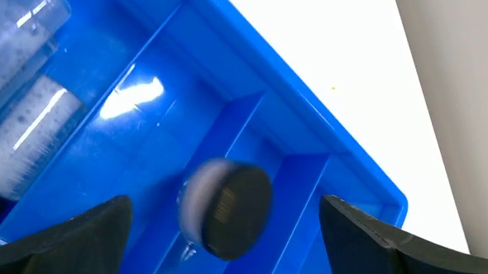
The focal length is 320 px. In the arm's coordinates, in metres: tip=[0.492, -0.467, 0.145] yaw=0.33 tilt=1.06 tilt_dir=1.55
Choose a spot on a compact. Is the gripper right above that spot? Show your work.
Compact: pixel (223, 210)
Where the gripper would land: (149, 196)
Error right in the picture ~ 0.021 m
Error up in the picture ~ -0.006 m
Picture right, in the arm's axes = (cos(yaw), sin(yaw)) = (cos(0.33), sin(0.33)) = (0.946, 0.324)
Picture up, in the arm's axes = (-sin(yaw), cos(yaw)) = (-0.324, 0.946)
Move = error right * picture right + error up * picture up = 0.021 * (0.946, 0.324) + (-0.006) * (-0.324, 0.946) = (0.022, 0.001) m
Target = tip + move = (0.492, -0.467) + (0.022, 0.001) = (0.514, -0.466) m
Distance to move = sqrt(0.022**2 + 0.001**2) = 0.022 m
Lined up (within 0.02 m)? 0.022 >= 0.02, so no
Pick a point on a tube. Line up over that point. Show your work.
Tube: pixel (18, 112)
Where the gripper would land: (149, 196)
Error right in the picture ~ -0.084 m
Error up in the picture ~ 0.049 m
Picture right, in the arm's axes = (cos(yaw), sin(yaw)) = (cos(0.33), sin(0.33)) = (0.946, 0.324)
Picture up, in the arm's axes = (-sin(yaw), cos(yaw)) = (-0.324, 0.946)
Move = error right * picture right + error up * picture up = -0.084 * (0.946, 0.324) + 0.049 * (-0.324, 0.946) = (-0.095, 0.019) m
Target = tip + move = (0.492, -0.467) + (-0.095, 0.019) = (0.397, -0.448) m
Distance to move = sqrt((-0.095)**2 + 0.019**2) = 0.097 m
Lined up already (within 0.02 m)? 0.097 >= 0.02, so no
